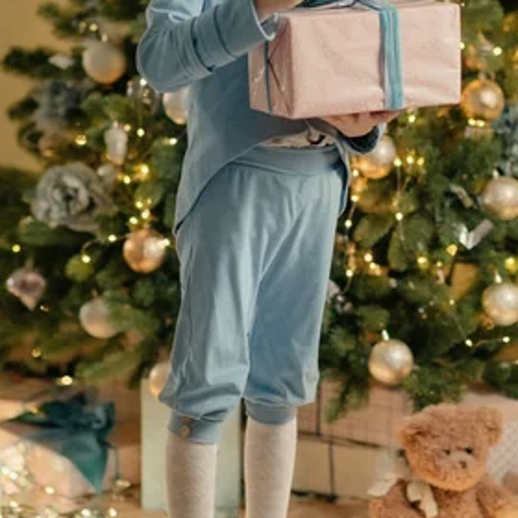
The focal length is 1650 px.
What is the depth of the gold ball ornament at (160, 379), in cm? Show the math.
Edges: (167, 360), (154, 398)
Physical size ≈ 8.0 cm
Size in the image = √((167 - 154)² + (398 - 360)²) = 40 px
Distance = focal length × physical size / size in the image = 1650 × 8.0 / 40 = 330.0 cm
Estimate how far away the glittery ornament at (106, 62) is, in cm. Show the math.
Edges: (103, 40), (103, 85)
Physical size ≈ 9.5 cm
Size in the image = 85 - 40 = 45 px
Distance = focal length × physical size / size in the image = 1650 × 9.5 / 45 = 348.3 cm
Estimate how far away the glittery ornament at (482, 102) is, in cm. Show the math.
Edges: (482, 78), (482, 121)
Physical size ≈ 8.8 cm
Size in the image = 121 - 78 = 43 px
Distance = focal length × physical size / size in the image = 1650 × 8.8 / 43 = 337.7 cm
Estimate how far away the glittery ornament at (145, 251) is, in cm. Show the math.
Edges: (122, 247), (167, 247)
Physical size ≈ 9.1 cm
Size in the image = 167 - 122 = 45 px
Distance = focal length × physical size / size in the image = 1650 × 9.1 / 45 = 333.7 cm
